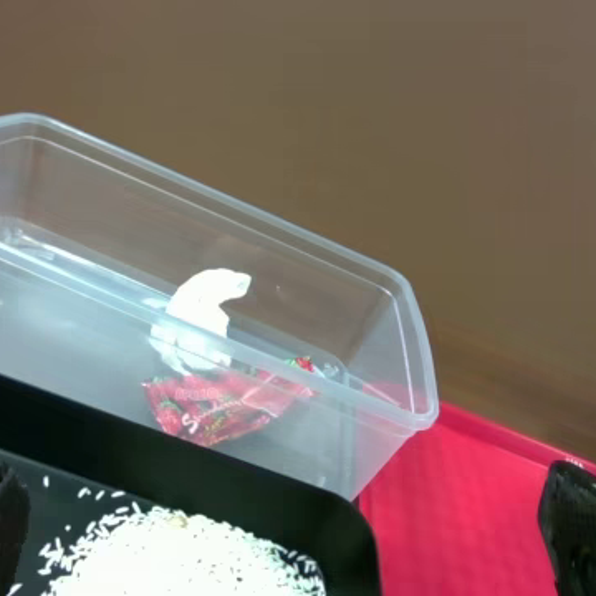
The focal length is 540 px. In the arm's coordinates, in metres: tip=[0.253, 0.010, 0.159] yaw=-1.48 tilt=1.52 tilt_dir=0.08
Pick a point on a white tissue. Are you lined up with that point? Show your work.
White tissue: pixel (214, 287)
Spot straight below the gripper: below the picture
Error right in the picture ≈ -0.008 m
Error up in the picture ≈ 0.269 m
Picture right, in the arm's axes = (cos(yaw), sin(yaw)) = (cos(-1.48), sin(-1.48)) = (0.091, -0.996)
Picture up, in the arm's axes = (-sin(yaw), cos(yaw)) = (0.996, 0.091)
Move = error right × picture right + error up × picture up = -0.008 × (0.091, -0.996) + 0.269 × (0.996, 0.091) = (0.267, 0.032) m
New position = tip + move = (0.253, 0.010) + (0.267, 0.032) = (0.520, 0.042) m
Length of the move = √(0.267² + 0.032²) = 0.269 m
Lined up (within 0.02 m)? 0.269 ≥ 0.02, so no
